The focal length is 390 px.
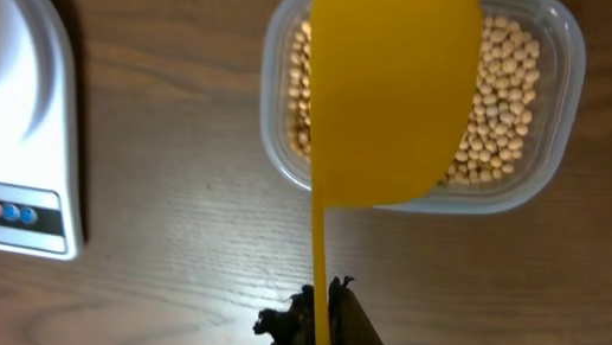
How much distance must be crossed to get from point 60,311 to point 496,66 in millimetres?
386

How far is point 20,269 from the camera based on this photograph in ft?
1.072

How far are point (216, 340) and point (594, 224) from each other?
1.025 feet

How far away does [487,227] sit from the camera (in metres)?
0.283

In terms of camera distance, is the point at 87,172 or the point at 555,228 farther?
the point at 87,172

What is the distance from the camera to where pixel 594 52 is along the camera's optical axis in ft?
0.817

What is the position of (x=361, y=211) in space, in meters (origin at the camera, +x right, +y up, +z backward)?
(0.042, -0.030, -0.289)

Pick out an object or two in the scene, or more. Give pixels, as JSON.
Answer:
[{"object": "bright yellow scoop", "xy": [393, 78]}]

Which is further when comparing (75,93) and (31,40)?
(75,93)

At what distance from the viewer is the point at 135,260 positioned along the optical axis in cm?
31.5

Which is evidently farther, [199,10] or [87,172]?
[87,172]

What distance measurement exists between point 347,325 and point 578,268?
0.966ft

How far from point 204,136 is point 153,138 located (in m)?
0.039

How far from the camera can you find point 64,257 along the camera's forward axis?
30.4cm

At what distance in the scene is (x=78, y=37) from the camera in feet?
0.904

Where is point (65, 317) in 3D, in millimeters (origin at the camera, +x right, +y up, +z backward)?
(-211, -127, -335)

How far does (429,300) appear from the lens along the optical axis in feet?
0.985

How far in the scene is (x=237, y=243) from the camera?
0.303m
